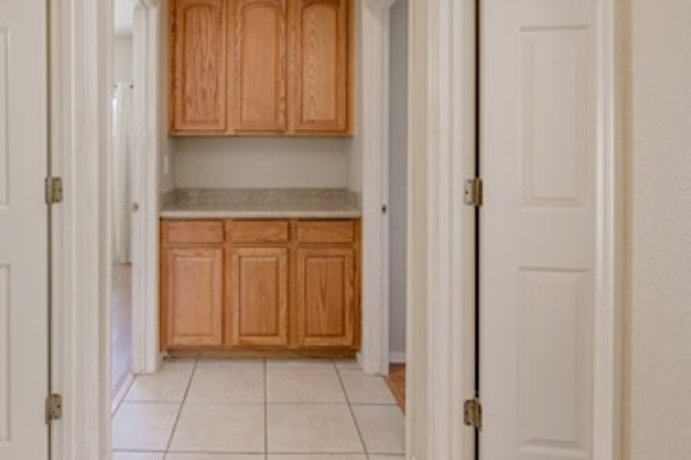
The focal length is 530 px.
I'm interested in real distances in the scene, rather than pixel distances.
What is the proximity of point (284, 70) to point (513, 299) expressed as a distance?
2204 mm

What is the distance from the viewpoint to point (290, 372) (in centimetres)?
326

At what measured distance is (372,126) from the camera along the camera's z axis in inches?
123

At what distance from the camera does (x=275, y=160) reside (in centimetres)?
378

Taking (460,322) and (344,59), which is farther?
(344,59)

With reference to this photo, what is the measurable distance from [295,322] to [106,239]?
5.20 feet

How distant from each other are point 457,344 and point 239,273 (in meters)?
1.68

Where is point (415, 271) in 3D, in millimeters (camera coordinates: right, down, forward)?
(255, 148, 2167)

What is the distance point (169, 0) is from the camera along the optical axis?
3225 millimetres

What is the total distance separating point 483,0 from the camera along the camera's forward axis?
1.79 metres

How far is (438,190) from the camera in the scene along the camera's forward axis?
1886mm

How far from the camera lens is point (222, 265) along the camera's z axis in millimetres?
3240

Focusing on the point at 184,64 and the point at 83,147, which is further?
the point at 184,64

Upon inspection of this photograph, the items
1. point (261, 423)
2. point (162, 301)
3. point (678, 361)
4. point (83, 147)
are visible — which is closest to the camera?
point (678, 361)

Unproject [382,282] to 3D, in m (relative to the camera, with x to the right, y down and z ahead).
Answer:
(0.19, 0.30, 3.33)

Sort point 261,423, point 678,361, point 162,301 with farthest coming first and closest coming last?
1. point 162,301
2. point 261,423
3. point 678,361

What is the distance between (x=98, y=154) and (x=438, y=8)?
52.6 inches

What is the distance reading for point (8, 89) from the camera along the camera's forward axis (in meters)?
1.56

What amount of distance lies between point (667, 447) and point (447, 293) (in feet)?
3.23

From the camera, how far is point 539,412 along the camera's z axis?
1.98m

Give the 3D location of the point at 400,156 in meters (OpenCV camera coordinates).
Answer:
(0.34, -0.49, 3.53)

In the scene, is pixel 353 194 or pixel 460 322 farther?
pixel 353 194

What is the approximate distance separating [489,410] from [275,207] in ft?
6.45
